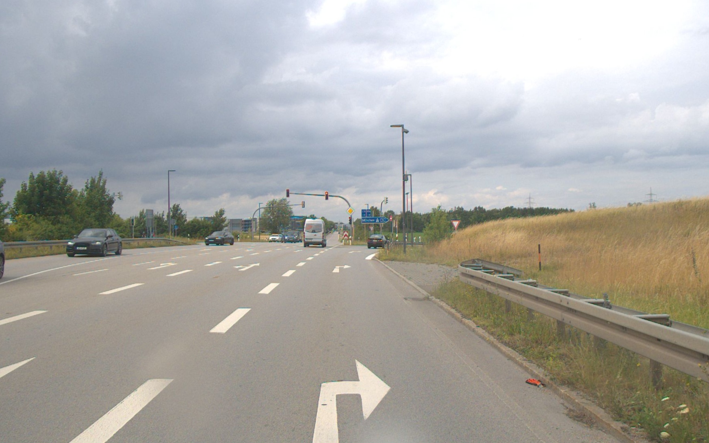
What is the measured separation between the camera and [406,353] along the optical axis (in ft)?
28.1

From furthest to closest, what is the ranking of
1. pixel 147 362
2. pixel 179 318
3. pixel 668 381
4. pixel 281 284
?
pixel 281 284 → pixel 179 318 → pixel 147 362 → pixel 668 381

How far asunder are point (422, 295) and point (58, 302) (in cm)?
833

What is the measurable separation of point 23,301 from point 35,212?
3957 cm

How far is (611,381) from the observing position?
640cm

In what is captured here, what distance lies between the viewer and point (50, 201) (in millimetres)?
50697

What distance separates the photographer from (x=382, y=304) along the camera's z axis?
47.2 feet

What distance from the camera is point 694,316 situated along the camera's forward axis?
9021mm

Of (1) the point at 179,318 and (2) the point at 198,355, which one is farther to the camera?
(1) the point at 179,318

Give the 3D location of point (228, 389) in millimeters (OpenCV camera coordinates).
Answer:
(-1270, 1610, 6584)

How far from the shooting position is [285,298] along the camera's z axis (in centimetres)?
1549

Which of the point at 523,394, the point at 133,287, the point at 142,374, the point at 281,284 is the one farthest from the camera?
the point at 281,284

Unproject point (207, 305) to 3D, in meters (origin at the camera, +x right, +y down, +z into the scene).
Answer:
(-3.09, 1.68, 13.71)

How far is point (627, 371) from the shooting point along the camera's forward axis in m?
6.72

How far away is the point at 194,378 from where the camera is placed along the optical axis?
7.06 metres

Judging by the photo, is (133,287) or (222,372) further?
(133,287)

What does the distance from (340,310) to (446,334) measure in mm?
3525

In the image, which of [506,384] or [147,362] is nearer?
[506,384]

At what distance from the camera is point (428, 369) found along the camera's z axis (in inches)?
297

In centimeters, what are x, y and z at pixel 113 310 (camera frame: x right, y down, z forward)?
(-473, 165, 1280)

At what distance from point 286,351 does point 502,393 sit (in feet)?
10.4

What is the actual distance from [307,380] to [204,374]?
116 cm

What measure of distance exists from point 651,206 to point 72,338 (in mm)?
50544
